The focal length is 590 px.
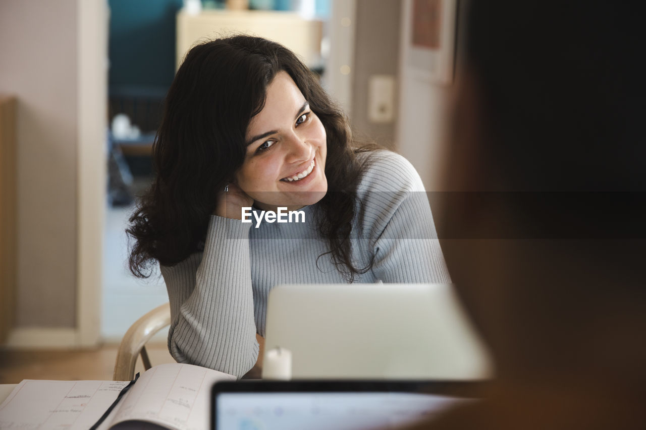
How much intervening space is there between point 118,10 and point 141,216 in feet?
13.6

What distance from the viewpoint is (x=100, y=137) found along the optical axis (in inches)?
79.1

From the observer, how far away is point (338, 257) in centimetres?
91

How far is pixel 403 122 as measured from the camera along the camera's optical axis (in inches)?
79.0

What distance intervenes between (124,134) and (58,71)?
2686 mm

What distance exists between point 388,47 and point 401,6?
5.6 inches

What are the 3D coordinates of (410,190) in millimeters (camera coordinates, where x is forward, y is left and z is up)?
(923, -136, 38)

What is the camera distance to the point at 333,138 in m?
0.99

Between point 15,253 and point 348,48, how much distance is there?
1.33 meters

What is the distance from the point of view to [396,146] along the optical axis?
203cm

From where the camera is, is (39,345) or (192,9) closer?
(39,345)

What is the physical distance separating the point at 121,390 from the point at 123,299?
200 centimetres

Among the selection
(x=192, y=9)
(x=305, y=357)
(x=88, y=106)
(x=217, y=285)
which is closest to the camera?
(x=305, y=357)

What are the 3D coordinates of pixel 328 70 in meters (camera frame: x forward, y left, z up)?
(2.18, -0.02, 0.53)

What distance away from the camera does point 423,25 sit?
1667mm

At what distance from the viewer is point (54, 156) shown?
1.97 metres

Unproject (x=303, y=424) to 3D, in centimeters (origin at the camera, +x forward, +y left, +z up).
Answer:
(30, 1, -10)

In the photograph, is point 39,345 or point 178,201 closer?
point 178,201

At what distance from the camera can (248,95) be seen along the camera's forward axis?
2.60ft

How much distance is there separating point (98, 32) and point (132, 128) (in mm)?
2812

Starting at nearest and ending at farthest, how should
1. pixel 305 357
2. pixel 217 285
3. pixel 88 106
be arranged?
1. pixel 305 357
2. pixel 217 285
3. pixel 88 106

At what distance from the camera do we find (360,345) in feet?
1.51

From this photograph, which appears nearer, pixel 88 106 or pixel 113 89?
pixel 88 106
